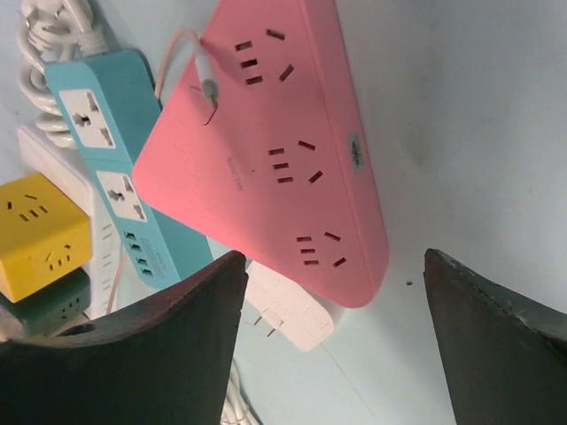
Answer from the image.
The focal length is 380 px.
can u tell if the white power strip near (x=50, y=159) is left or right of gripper To reach the white power strip near (x=50, y=159), the hand has to go left.
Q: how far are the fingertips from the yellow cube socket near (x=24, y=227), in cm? The straight-line distance between the gripper tips and the yellow cube socket near (x=24, y=227) is 23.6 centimetres.
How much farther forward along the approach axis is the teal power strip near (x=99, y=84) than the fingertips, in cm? The approach-axis offset between the TCP and the teal power strip near (x=99, y=84) is 9.6 centimetres.
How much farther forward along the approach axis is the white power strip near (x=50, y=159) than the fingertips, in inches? Along the tool axis, the white power strip near (x=50, y=159) sits beyond the tool tip by 4.7 inches.
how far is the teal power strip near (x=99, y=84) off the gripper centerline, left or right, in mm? The arm's lateral step to align the jaws with the teal power strip near (x=99, y=84) is 123 millimetres to the left.
